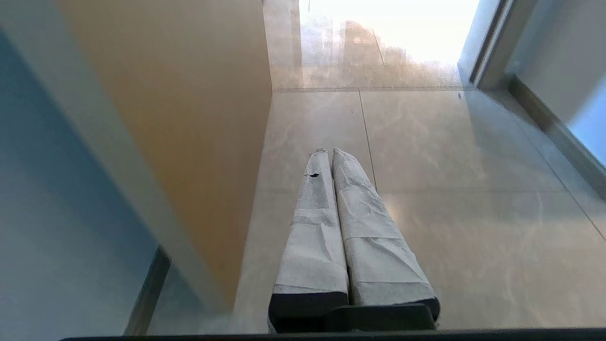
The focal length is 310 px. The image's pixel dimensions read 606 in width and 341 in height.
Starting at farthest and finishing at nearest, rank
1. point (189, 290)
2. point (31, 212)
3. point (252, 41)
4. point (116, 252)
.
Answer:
point (252, 41) → point (189, 290) → point (116, 252) → point (31, 212)

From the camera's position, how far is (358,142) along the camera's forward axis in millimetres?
1152

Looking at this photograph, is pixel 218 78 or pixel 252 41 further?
pixel 252 41

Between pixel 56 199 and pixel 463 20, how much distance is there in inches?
89.17

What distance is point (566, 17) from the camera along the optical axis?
105.6cm

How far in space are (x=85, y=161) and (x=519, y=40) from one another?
1.503 meters

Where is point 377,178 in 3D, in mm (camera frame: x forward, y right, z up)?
(1022, 242, -9)

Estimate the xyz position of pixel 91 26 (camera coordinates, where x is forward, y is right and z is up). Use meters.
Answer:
(0.273, -0.190, 0.133)

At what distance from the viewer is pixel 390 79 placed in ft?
4.788

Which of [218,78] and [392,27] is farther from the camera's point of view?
[392,27]

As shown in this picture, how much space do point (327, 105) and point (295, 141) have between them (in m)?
0.266

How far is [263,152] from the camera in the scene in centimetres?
112.4

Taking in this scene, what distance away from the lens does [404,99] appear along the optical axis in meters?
1.340

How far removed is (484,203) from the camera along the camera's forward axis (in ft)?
3.070

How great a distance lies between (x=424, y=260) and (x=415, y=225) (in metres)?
0.110

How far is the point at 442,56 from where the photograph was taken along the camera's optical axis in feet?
5.268

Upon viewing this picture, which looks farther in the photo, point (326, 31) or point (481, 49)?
point (326, 31)

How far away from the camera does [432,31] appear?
1.832m

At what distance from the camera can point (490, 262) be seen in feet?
2.638

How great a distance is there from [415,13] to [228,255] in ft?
6.769

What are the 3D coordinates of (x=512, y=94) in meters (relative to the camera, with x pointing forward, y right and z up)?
(1.334, 0.901, 0.353)

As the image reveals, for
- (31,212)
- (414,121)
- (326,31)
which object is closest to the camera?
(31,212)

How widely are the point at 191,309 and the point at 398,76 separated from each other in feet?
4.280
